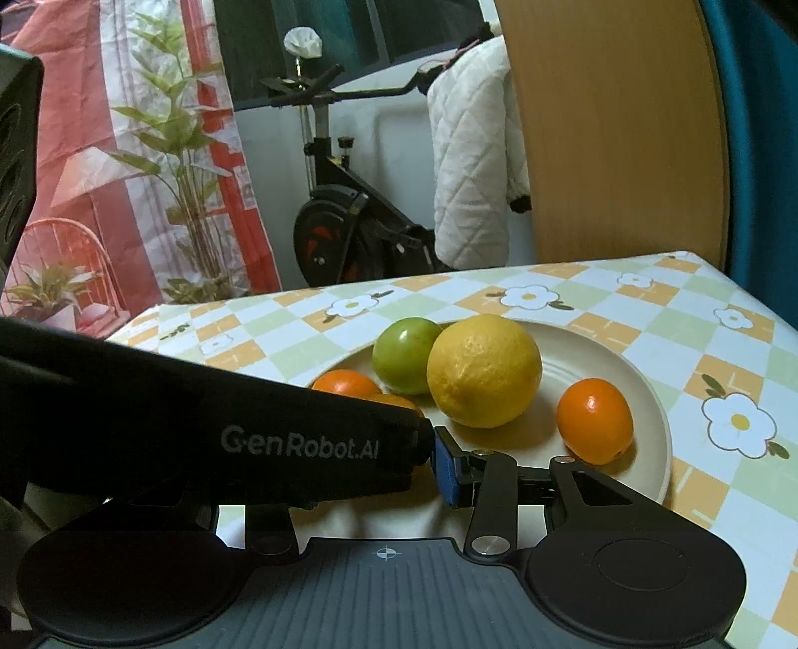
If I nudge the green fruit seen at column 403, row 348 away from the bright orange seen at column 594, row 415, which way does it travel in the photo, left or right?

left

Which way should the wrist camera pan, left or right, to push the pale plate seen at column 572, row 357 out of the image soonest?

left

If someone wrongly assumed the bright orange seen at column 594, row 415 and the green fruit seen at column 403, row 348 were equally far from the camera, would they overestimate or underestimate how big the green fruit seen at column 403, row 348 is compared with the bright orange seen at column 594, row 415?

underestimate

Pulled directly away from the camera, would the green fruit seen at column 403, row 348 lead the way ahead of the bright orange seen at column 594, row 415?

yes

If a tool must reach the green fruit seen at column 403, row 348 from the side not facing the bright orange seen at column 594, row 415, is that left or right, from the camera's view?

left

